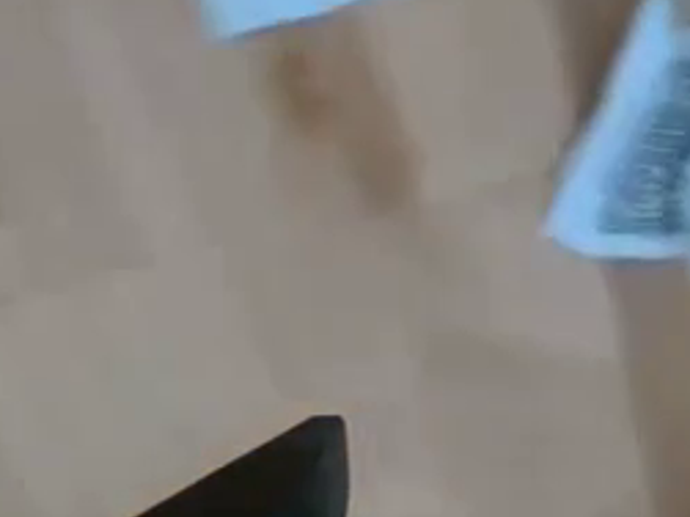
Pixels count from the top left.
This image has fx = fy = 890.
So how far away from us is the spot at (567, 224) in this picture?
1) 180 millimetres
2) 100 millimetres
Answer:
1
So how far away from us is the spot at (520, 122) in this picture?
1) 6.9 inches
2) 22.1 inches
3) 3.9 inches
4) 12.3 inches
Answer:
1
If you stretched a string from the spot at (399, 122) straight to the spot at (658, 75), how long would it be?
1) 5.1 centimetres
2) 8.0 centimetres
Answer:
1
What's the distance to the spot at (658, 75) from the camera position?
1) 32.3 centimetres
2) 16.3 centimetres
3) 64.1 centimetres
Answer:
2
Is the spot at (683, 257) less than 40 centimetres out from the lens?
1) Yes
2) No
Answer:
1
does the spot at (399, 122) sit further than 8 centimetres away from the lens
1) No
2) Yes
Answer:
2
